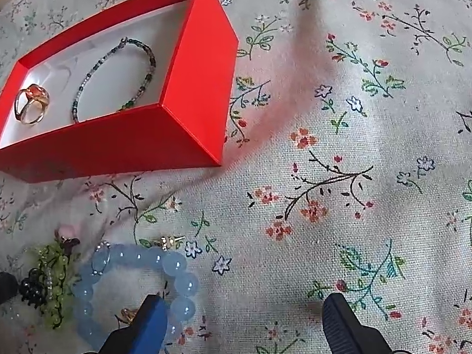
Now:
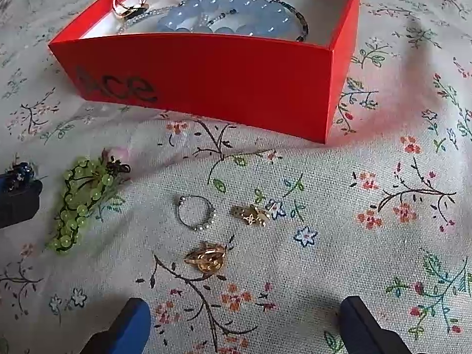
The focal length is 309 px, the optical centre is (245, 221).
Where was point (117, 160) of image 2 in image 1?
[66, 239]
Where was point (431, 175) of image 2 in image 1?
[337, 159]
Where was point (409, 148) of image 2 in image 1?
[302, 143]
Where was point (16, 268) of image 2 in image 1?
[26, 348]
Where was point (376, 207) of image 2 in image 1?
[283, 216]
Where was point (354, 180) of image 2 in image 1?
[251, 199]
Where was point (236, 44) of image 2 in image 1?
[94, 127]
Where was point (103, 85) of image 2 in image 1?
[34, 172]
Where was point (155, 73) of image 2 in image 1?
[61, 158]
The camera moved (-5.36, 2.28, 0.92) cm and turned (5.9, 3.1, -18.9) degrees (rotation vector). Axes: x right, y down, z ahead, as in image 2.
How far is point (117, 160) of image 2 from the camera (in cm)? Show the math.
Same point in image 1: (66, 239)
Lens distortion: too large to triangulate
Depth ≈ 15.3 cm
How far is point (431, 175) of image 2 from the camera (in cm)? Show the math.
Same point in image 1: (337, 159)
Lens distortion: too large to triangulate
Depth ≈ 13.6 cm
